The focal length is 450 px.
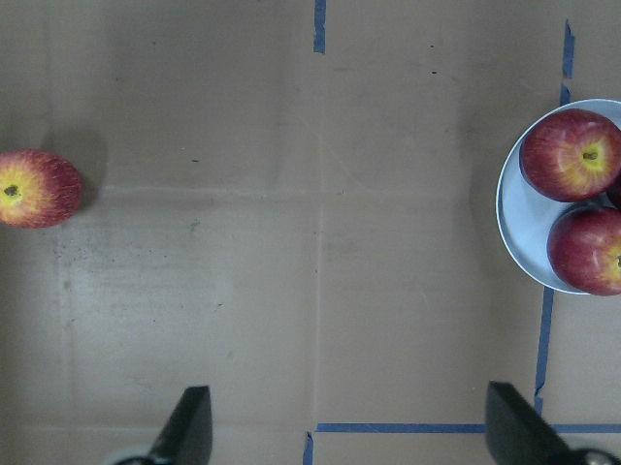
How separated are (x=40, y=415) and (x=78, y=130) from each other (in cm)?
29.0

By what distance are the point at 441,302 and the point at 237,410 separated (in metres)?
0.234

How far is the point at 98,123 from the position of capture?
16.50 inches

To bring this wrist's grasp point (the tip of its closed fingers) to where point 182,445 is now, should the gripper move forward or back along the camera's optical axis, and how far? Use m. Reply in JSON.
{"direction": "back", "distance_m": 0.044}

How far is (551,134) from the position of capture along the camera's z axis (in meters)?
0.370

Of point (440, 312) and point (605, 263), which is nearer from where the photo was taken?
point (605, 263)

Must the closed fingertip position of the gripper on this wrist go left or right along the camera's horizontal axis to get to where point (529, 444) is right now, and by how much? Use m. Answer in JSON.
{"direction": "right", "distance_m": 0.044}

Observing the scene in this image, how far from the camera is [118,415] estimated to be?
1.487 feet

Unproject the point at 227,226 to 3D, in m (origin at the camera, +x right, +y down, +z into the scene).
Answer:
(-0.086, -0.003, 0.433)

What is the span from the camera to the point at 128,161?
42.4cm

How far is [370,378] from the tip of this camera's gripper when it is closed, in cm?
31.2

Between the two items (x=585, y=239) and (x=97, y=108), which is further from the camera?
(x=97, y=108)

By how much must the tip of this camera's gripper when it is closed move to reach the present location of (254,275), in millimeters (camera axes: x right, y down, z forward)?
(-71, -15, 280)

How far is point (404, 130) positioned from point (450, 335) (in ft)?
0.688

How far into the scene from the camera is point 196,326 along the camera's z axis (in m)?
0.444

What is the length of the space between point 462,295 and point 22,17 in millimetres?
490

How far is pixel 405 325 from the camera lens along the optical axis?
17.67 inches

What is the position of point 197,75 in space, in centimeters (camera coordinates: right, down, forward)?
(-11.0, -14.3, 41.6)

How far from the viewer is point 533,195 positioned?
1.411ft

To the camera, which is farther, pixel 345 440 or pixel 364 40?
pixel 345 440

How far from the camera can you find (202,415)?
0.135 m

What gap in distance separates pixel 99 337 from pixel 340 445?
266 millimetres

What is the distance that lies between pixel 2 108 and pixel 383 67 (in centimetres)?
35.8

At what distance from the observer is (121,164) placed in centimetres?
42.4

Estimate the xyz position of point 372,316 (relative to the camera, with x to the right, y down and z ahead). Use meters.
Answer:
(0.055, 0.087, 0.447)
